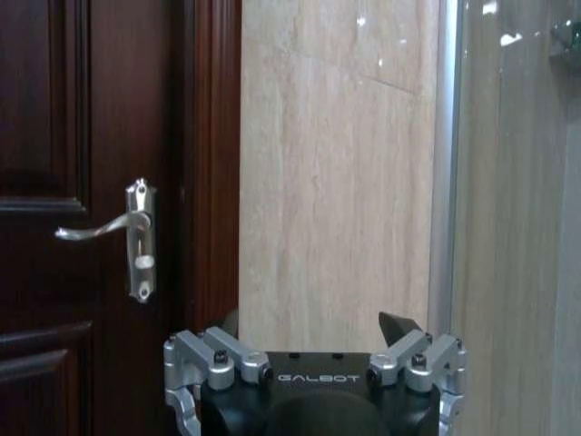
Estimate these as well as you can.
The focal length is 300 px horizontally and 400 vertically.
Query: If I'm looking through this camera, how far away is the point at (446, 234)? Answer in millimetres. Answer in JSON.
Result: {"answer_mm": 674}
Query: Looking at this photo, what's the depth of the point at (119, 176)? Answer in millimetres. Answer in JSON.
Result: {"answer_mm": 442}
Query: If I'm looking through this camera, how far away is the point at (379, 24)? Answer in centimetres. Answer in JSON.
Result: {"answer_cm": 58}
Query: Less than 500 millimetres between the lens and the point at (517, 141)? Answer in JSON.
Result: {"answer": false}
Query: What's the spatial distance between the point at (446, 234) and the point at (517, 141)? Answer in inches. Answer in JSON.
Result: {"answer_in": 20}
